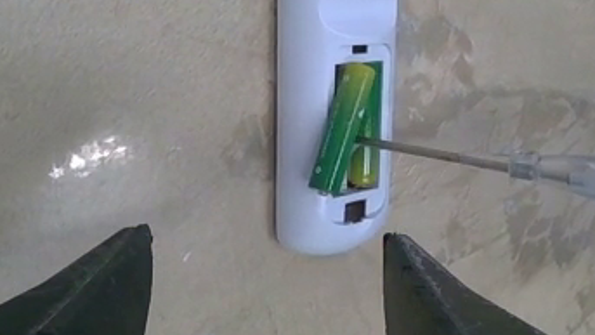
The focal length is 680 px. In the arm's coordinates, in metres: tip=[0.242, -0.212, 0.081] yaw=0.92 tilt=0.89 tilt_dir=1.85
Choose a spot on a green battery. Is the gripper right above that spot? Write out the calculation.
Green battery: pixel (354, 77)
Going straight down, the gripper lands at: (132, 183)
Error right in the image: about 0.070 m
Error up in the image: about 0.031 m
Image right, in the arm's axes = (cos(yaw), sin(yaw)) = (cos(0.92), sin(0.92)) = (0.606, 0.796)
Image up, in the arm's axes = (-sin(yaw), cos(yaw)) = (-0.796, 0.606)
Move = error right * image right + error up * image up = 0.070 * (0.606, 0.796) + 0.031 * (-0.796, 0.606) = (0.018, 0.075) m
Target = tip + move = (0.242, -0.212) + (0.018, 0.075) = (0.260, -0.137) m
Length of the move = sqrt(0.018^2 + 0.075^2) = 0.077 m
Lined up (within 0.02 m)? 0.077 >= 0.02, so no
